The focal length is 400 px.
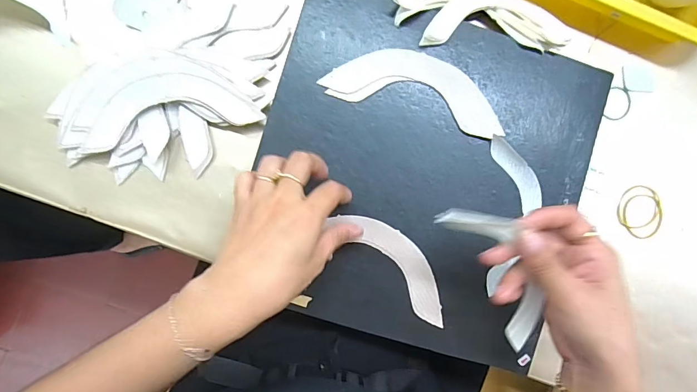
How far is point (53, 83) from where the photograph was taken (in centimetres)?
39.8

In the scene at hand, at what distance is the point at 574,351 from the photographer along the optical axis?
0.275 m

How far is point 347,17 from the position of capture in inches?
14.69

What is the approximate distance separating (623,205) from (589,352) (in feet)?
0.671

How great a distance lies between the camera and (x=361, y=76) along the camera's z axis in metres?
0.373

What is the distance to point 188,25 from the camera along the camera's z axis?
39.4cm

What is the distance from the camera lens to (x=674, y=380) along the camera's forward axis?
392 millimetres

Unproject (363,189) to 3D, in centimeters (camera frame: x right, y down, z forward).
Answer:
(1.4, -0.5, 37.5)

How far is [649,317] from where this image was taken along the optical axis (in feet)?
1.297

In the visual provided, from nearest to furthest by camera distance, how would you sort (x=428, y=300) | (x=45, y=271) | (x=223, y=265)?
(x=223, y=265) < (x=428, y=300) < (x=45, y=271)

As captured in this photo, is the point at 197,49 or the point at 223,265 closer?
the point at 223,265

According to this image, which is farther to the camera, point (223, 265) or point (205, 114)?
point (205, 114)

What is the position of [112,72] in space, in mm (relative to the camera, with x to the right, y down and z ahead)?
(-205, -107, 370)

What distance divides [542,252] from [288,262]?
17.8 cm

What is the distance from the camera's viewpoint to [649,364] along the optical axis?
39.4 cm

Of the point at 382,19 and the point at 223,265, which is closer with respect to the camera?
the point at 223,265

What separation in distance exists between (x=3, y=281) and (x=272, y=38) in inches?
45.70

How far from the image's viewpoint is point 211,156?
1.297 feet

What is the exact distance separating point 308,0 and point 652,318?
469mm

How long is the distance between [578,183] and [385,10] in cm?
24.4

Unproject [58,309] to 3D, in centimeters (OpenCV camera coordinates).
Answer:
(-82.2, 32.6, 118.8)

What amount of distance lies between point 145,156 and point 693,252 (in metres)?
0.556

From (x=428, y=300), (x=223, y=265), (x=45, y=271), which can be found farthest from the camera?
(x=45, y=271)
